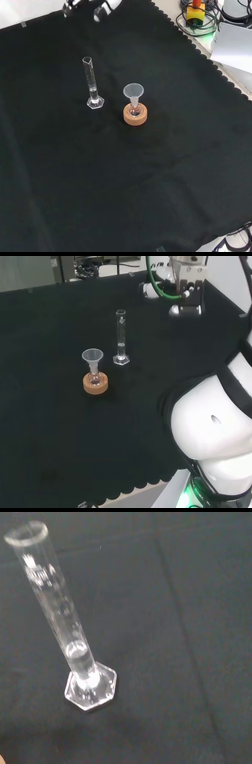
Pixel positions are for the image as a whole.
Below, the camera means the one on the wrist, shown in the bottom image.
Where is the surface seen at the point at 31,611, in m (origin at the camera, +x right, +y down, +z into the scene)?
(-0.139, -0.039, 0.470)

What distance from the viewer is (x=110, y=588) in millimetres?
481

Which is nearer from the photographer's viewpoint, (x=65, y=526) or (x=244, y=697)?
(x=244, y=697)

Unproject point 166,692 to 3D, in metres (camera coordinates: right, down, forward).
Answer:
(0.044, 0.059, 0.348)

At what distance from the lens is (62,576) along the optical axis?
0.253 m

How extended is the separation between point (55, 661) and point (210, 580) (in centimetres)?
24.2

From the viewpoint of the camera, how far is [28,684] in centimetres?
38.0

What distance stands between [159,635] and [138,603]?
2.67 inches

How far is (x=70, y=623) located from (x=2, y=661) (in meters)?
0.177

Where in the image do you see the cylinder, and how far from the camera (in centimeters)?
[62, 625], 27.8 centimeters

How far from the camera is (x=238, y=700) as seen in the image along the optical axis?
330 millimetres

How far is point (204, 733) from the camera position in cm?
31.2

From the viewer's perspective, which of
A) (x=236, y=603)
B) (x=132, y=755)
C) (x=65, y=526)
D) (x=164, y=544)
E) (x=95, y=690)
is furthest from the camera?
(x=65, y=526)

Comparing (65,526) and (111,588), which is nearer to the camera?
(111,588)

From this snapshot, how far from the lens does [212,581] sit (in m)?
0.459

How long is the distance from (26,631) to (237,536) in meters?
0.359

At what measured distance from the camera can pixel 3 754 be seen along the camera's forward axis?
0.325 metres

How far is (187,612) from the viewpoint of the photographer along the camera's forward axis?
424 mm
